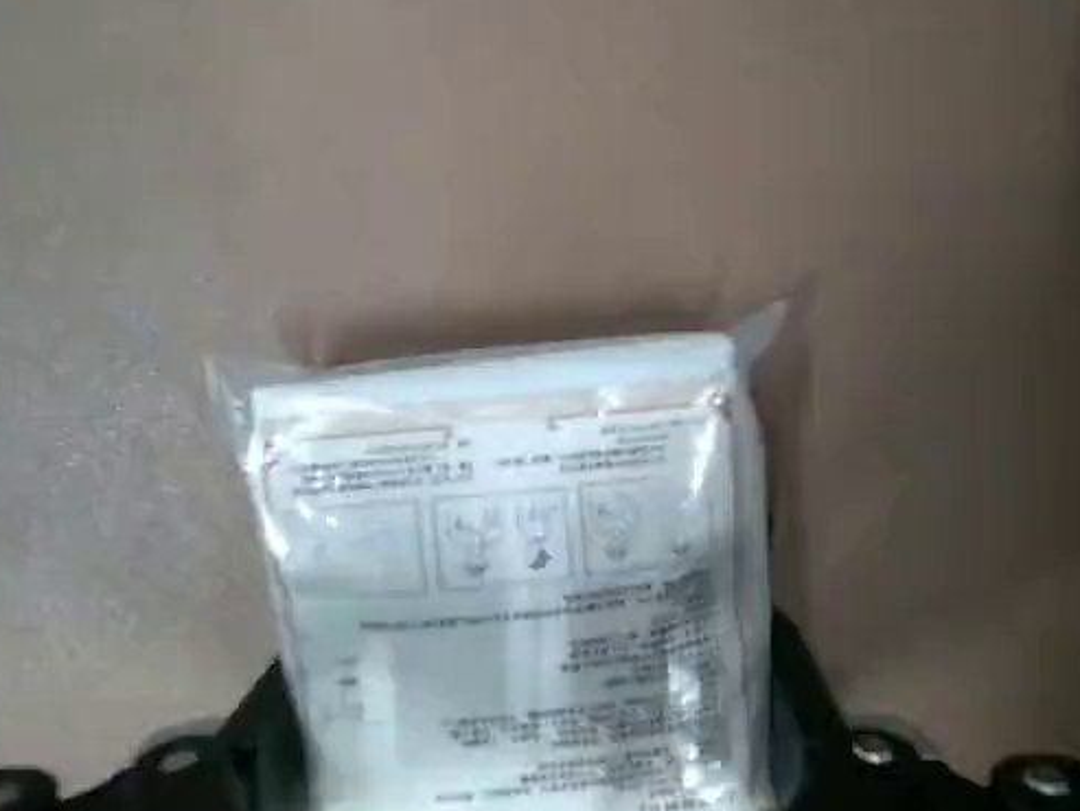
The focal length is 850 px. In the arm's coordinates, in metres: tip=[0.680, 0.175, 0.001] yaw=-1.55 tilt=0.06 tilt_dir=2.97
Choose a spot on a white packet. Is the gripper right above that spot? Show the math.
White packet: pixel (520, 584)
Spot straight below the gripper: (554, 640)
Error right in the picture ≈ -0.001 m
Error up in the picture ≈ 0.029 m
Picture right, in the arm's axes = (cos(yaw), sin(yaw)) = (cos(-1.55), sin(-1.55)) = (0.021, -1.000)
Picture up, in the arm's axes = (-sin(yaw), cos(yaw)) = (1.000, 0.021)
Move = error right · picture right + error up · picture up = -0.001 · (0.021, -1.000) + 0.029 · (1.000, 0.021) = (0.029, 0.002) m
New position = tip + move = (0.680, 0.175) + (0.029, 0.002) = (0.709, 0.177) m
Distance to move = √(0.029² + 0.002²) = 0.029 m
Lined up (within 0.02 m)? 0.029 ≥ 0.02, so no
